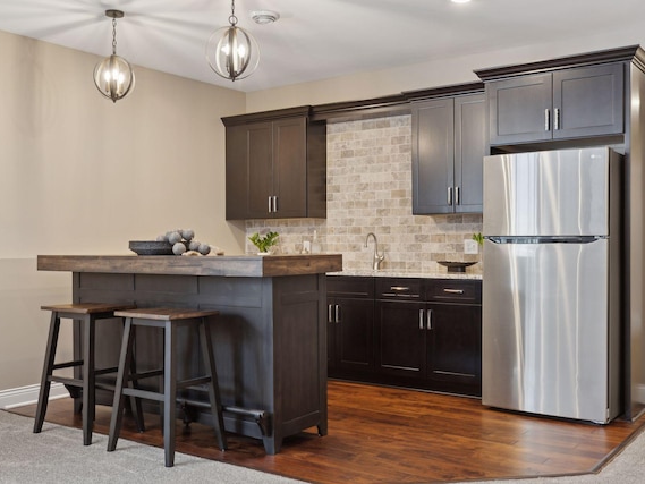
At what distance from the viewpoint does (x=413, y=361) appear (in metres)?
5.29

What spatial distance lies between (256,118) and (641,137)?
3358 mm

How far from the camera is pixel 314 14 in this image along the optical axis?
15.1ft

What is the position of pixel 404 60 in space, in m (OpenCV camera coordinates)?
(0.66, -1.48, 5.78)

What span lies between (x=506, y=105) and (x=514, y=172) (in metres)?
0.54

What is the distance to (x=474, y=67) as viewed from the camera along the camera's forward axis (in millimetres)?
5606

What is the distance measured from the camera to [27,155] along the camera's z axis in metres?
5.12

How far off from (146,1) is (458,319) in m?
2.96

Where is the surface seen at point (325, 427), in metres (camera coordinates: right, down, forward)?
(0.02, 1.05, 4.02)

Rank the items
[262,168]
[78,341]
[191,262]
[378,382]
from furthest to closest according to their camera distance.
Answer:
[262,168] > [378,382] > [78,341] > [191,262]

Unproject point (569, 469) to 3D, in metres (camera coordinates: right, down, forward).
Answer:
(1.19, 1.10, 3.40)

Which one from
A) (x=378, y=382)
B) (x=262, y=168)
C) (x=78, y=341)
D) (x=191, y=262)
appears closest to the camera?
(x=191, y=262)

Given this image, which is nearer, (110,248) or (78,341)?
(78,341)

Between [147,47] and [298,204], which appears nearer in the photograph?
[147,47]

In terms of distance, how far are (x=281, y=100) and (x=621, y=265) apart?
353 centimetres

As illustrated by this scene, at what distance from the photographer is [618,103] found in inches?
172

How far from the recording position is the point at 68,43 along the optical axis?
17.4ft

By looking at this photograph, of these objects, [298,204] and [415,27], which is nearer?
[415,27]

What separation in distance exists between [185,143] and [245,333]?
9.91 ft

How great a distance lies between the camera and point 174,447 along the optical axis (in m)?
3.50

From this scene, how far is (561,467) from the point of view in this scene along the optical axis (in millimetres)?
3433

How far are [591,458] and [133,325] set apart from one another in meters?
2.47

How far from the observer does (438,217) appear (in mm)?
5853
